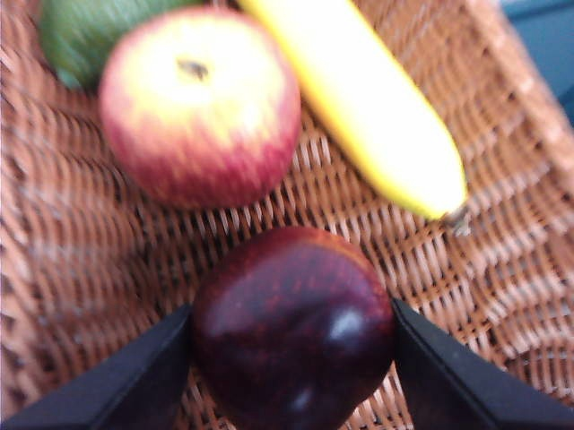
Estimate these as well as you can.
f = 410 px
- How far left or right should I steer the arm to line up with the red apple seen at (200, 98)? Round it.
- 0.03 m to the left
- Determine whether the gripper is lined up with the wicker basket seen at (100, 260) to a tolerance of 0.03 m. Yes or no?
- no
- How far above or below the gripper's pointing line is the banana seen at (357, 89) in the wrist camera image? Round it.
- 0.06 m up
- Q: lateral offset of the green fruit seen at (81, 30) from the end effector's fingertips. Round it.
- 0.08 m to the left
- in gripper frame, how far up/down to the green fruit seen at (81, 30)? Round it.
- 0.08 m up
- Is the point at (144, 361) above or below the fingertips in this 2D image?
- below
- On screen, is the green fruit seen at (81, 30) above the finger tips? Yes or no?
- yes
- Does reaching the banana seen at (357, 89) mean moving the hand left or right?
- right
